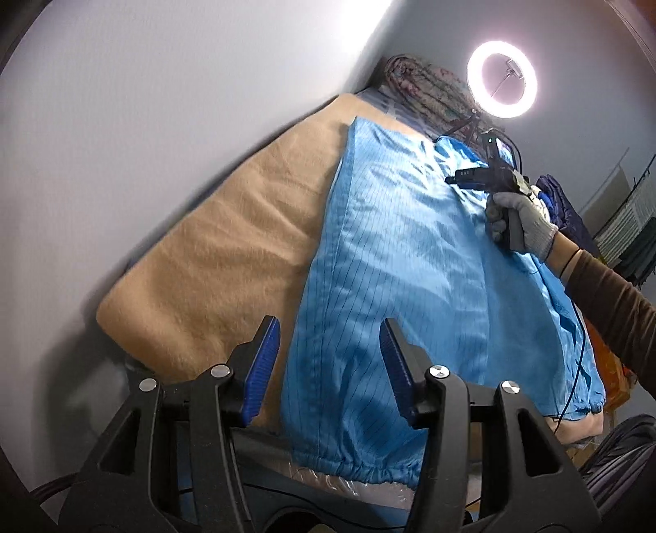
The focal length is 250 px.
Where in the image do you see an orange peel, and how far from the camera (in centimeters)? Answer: no orange peel visible
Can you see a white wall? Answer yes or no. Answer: yes
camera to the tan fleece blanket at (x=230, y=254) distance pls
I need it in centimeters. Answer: 16.2
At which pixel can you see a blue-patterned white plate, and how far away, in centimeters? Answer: not in frame
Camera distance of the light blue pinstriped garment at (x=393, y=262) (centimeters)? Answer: 21.4
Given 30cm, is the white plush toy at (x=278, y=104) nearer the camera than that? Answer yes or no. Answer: not in frame
